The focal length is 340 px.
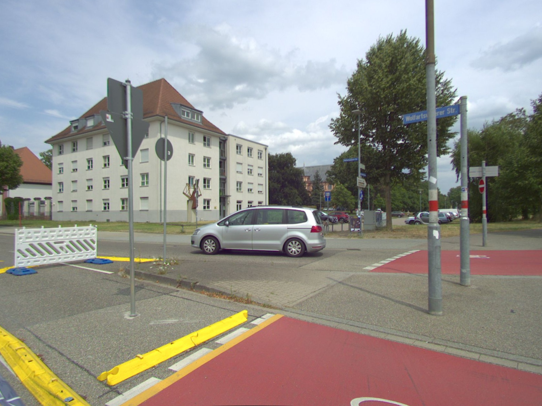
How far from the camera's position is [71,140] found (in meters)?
45.8

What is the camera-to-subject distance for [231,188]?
48.2 meters

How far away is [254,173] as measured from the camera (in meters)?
53.6

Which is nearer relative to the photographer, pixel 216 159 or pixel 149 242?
pixel 149 242

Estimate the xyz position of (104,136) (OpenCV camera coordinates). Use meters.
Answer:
(-21.47, -8.26, 42.41)

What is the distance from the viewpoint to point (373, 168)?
21.5 m

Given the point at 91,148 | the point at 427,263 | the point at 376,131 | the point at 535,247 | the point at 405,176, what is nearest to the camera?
the point at 427,263

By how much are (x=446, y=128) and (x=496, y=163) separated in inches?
760

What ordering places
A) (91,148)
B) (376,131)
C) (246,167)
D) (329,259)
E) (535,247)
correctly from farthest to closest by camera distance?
(246,167) > (91,148) > (376,131) > (535,247) > (329,259)

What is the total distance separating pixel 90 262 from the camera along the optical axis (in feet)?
31.4

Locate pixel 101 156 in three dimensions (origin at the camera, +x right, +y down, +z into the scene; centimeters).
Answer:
(-2184, -588, 4241)

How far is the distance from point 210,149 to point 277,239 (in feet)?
116

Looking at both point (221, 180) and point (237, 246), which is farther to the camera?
point (221, 180)

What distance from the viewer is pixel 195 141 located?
42071 mm

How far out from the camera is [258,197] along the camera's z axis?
5443 centimetres

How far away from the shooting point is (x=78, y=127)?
45497mm

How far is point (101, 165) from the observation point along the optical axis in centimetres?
4234

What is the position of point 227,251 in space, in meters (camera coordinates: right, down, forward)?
(-1.45, 1.58, 11.22)

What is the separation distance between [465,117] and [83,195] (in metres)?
47.5

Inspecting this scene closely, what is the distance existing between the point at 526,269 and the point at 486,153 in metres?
31.3

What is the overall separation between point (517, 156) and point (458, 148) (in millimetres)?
10105

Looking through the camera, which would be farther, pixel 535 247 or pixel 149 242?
pixel 149 242

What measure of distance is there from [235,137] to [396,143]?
1245 inches
